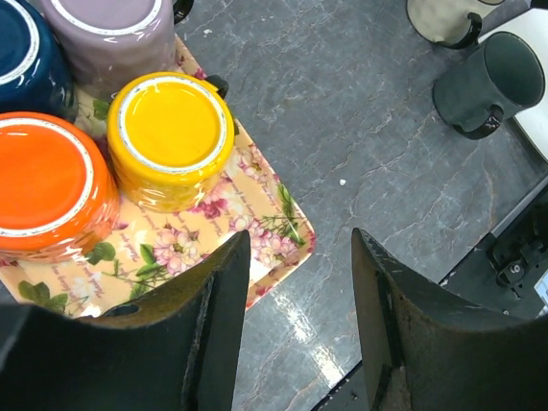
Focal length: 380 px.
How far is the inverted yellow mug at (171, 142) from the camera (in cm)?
23.8
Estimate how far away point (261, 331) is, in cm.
32.6
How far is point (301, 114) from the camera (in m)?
0.391
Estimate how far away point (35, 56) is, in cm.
22.6
